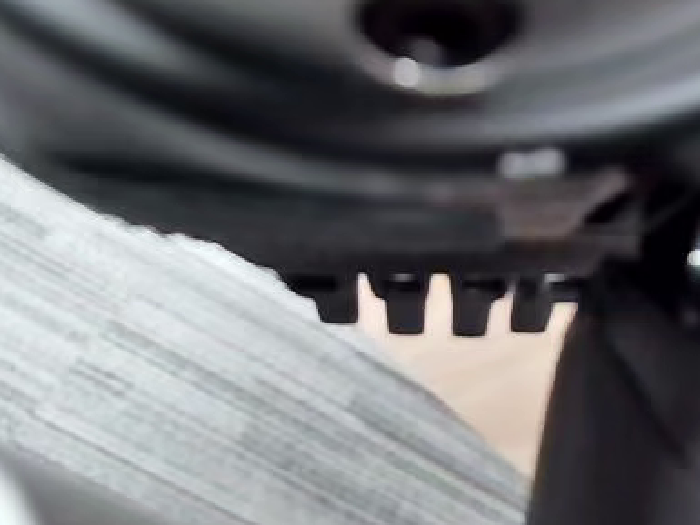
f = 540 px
the striped carpet at column 111, row 360 depth estimate: 545 millimetres
d(point column 204, row 378, the striped carpet at column 111, row 360): 82 millimetres
camera range to point column 213, row 436: 532 millimetres
